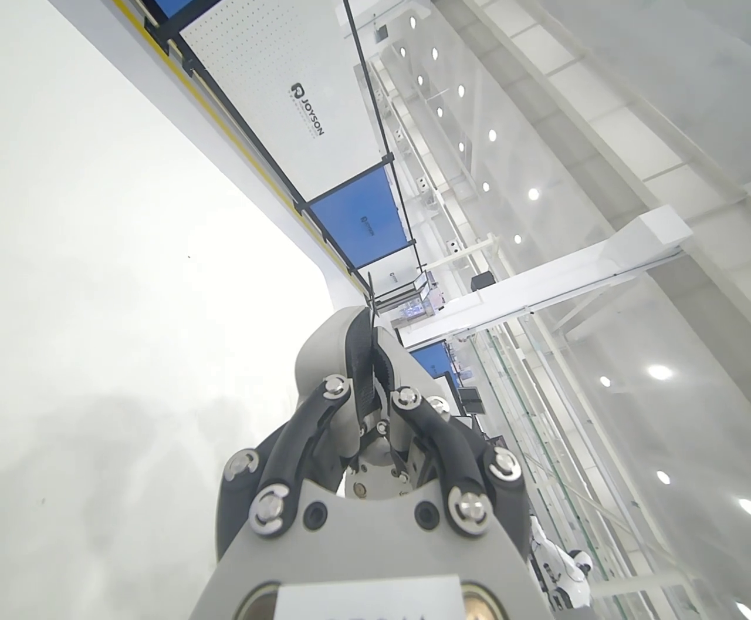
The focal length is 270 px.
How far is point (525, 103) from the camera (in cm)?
338.9
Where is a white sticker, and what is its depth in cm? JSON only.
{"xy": [423, 597], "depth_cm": 4.9}
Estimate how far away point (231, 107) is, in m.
1.79
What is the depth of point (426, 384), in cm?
10.3
